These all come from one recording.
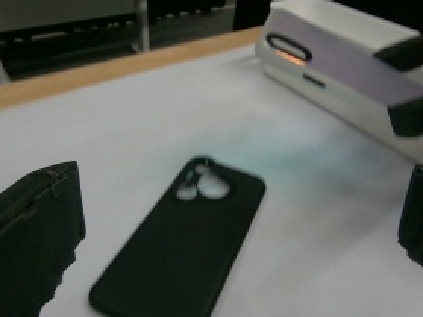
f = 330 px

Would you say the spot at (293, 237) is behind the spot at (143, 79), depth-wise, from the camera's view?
no
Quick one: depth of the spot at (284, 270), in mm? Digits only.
242
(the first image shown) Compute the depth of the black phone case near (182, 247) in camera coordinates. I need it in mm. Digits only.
238
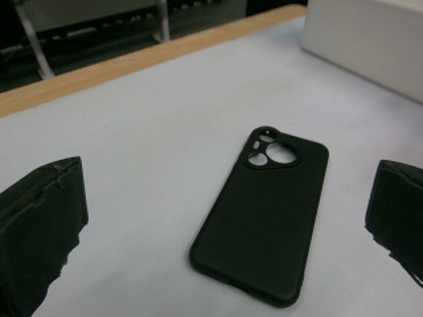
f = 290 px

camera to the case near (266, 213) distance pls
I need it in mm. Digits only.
225
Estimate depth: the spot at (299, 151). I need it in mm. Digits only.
272
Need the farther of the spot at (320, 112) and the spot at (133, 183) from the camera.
spot at (320, 112)
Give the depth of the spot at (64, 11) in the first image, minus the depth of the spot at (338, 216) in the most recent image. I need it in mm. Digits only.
1326
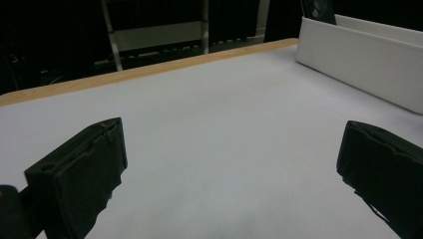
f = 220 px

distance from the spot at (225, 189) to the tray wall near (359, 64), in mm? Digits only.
336
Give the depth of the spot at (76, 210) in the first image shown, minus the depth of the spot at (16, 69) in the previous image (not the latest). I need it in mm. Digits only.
-1517
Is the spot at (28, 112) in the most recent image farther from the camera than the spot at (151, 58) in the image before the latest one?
no
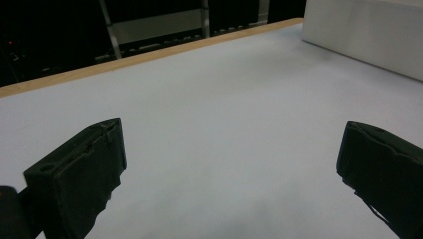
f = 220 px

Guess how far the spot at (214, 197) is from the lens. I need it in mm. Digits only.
181
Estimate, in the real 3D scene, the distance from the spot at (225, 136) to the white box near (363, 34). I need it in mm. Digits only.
306
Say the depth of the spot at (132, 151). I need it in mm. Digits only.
224
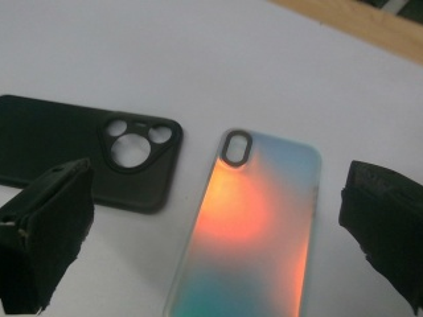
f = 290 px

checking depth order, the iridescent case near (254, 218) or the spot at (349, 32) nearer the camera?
iridescent case near (254, 218)
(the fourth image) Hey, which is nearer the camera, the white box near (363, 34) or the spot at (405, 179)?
spot at (405, 179)
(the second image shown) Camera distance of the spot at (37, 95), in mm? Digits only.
377
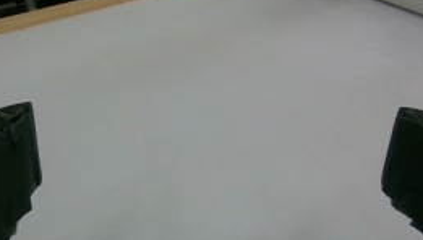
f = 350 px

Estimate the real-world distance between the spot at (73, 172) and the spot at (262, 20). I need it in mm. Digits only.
262
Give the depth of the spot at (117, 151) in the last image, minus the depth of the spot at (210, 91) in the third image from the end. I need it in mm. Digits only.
-86
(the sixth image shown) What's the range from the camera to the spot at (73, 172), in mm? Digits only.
211
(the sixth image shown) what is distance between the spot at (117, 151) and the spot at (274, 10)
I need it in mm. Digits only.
265
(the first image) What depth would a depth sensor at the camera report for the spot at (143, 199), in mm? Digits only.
283
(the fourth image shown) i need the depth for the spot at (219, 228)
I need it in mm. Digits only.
161
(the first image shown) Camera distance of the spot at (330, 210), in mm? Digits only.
291
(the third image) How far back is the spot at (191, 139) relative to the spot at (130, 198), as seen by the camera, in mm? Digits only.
69
